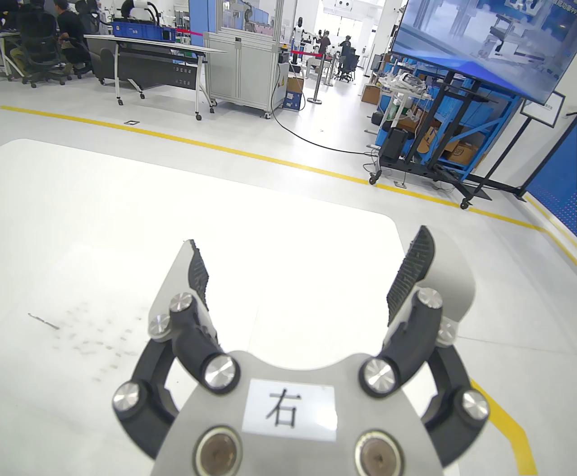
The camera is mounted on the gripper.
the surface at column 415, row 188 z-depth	2.24m
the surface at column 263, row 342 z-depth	0.27m
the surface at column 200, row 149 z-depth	2.08m
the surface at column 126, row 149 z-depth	1.87m
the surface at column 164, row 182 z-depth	0.46m
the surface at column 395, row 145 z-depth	2.16m
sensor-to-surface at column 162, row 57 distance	2.45m
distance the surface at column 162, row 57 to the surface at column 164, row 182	3.10m
